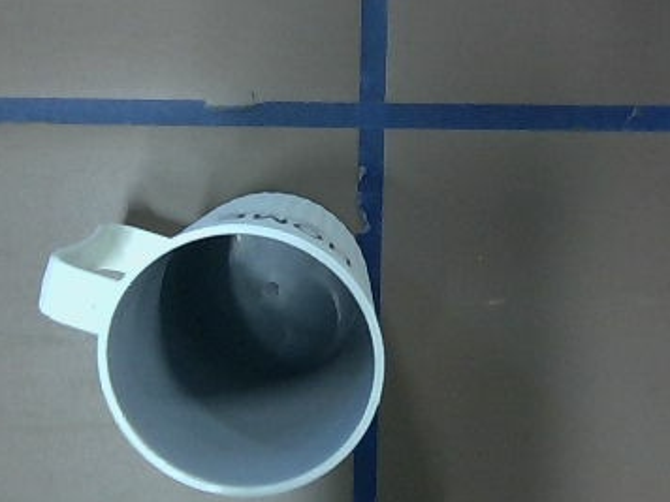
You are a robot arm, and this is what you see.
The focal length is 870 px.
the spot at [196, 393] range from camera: 313 millimeters.
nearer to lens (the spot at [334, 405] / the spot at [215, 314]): The spot at [334, 405].
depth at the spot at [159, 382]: 296 millimeters.
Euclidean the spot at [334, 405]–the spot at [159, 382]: 60 millimeters.
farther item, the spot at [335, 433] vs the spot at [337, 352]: The spot at [337, 352].
